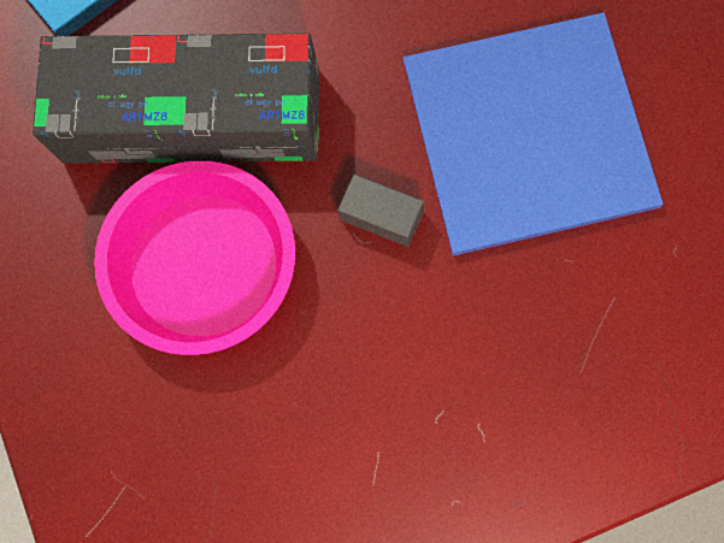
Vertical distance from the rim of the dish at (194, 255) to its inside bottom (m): 0.015 m
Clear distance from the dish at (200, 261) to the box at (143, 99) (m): 0.006 m
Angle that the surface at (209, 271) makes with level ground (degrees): 0°
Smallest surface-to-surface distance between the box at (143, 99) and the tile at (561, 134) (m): 0.036 m
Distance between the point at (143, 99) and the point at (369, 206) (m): 0.097 m
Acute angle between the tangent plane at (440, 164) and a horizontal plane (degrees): 0°
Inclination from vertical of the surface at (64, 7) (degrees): 90°
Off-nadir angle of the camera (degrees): 14°
